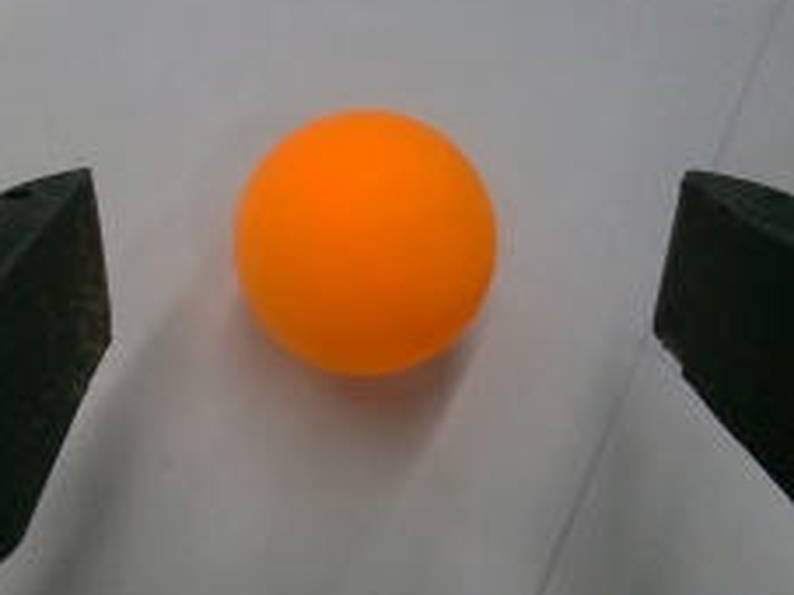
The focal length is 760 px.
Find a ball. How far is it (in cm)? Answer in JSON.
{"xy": [365, 239], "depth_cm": 9.8}
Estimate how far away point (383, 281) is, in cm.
9.9
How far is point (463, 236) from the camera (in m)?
0.104
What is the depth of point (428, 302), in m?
0.102
